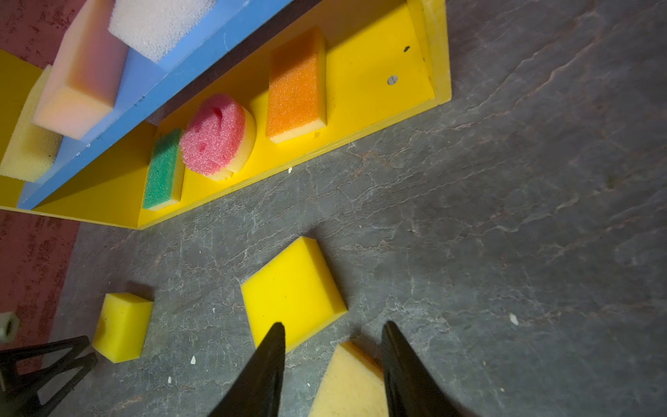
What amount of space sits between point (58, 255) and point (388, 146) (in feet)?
2.76

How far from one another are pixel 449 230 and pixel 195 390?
1.029ft

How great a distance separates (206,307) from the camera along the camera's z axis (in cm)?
29.0

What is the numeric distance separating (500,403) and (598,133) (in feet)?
0.56

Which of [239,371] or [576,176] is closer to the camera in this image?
[576,176]

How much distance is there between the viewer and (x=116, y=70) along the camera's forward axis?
197mm

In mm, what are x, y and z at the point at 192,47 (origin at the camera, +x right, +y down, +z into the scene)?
(-84, -89, 143)

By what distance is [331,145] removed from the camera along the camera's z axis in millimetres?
245

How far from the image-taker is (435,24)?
0.14 meters

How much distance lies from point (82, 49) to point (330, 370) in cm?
29.9

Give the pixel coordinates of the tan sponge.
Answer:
[350,382]

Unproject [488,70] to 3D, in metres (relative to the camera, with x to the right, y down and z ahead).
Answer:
(0.131, -0.101, 0.192)

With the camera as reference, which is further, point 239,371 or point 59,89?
point 239,371

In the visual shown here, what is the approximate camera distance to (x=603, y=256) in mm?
136

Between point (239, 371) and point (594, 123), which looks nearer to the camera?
point (594, 123)

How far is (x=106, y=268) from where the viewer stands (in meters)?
0.45

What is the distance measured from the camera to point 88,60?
18.1cm

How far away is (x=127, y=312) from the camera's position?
320 millimetres
